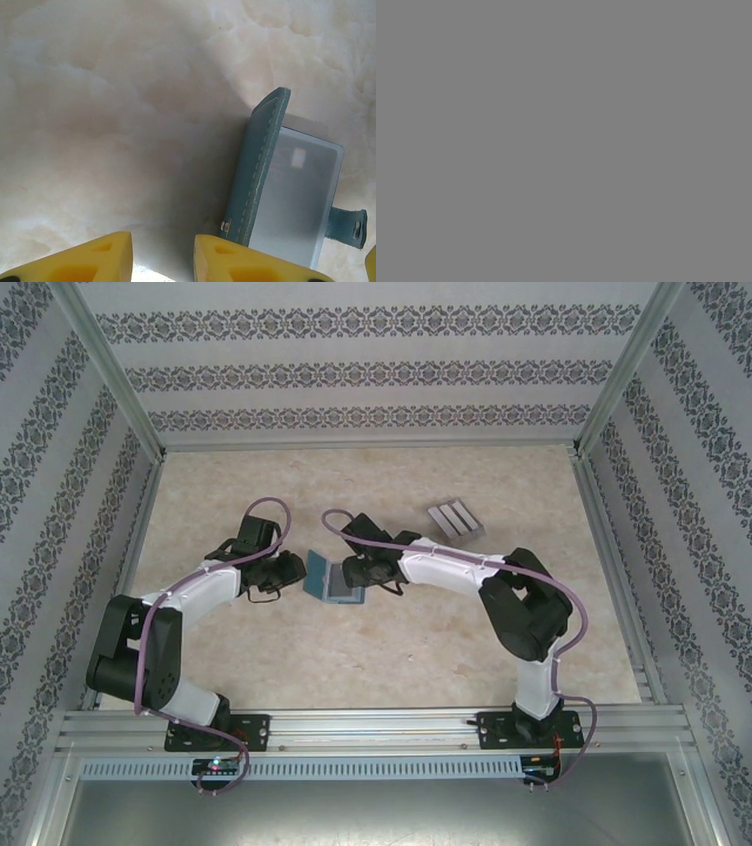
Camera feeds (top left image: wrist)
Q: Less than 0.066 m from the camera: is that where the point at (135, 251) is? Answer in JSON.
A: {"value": false}
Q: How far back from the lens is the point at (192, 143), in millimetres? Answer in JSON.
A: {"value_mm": 154}
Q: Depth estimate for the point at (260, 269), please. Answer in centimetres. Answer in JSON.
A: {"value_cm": 7.2}
